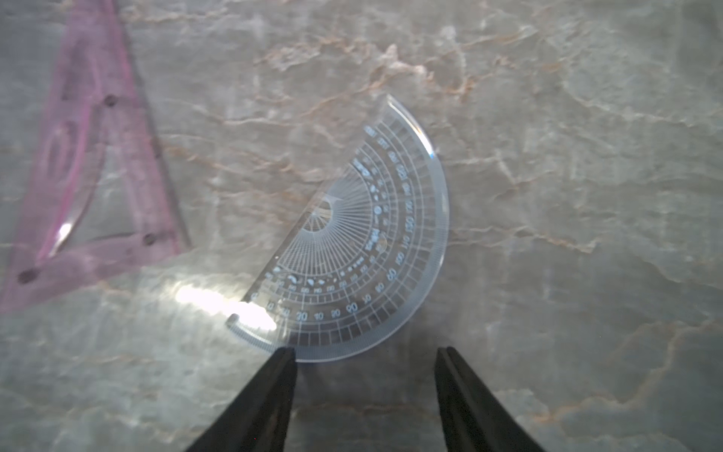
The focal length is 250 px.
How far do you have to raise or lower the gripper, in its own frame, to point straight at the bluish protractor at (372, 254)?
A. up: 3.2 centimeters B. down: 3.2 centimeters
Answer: A
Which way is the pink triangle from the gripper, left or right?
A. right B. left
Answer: B
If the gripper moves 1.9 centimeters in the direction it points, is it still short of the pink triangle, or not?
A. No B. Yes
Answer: B
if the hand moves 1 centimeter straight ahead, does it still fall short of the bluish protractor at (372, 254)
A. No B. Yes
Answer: B
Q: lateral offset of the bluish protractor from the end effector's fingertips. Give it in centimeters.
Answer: right: 0.3 centimeters
